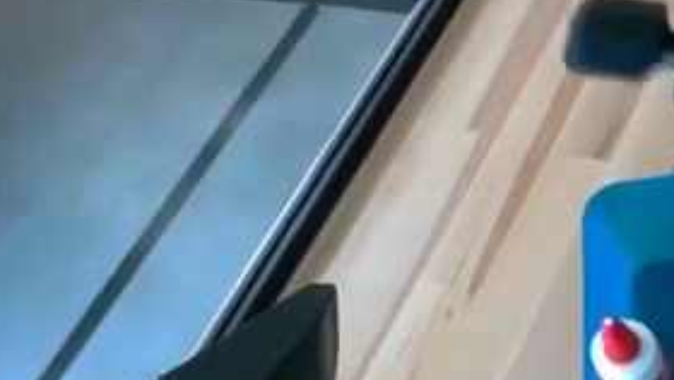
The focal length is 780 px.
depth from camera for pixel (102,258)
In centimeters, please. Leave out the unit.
213.9
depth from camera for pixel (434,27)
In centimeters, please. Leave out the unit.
62.4
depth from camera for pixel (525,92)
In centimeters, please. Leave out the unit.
54.6
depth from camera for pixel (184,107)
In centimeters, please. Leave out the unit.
236.5
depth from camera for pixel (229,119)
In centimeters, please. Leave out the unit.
221.1
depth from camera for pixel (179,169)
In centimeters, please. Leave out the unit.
219.1
